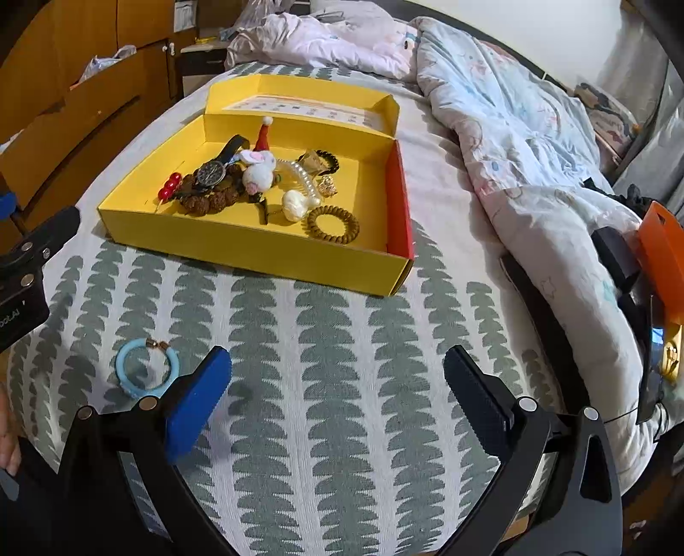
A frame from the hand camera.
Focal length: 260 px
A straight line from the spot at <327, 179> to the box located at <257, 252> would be 6.3 in long.
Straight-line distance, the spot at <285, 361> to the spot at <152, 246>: 7.2 in.
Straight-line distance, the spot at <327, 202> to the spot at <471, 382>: 10.4 in.
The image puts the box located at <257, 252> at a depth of 8.6 in.
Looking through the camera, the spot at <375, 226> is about 11.8 in away.
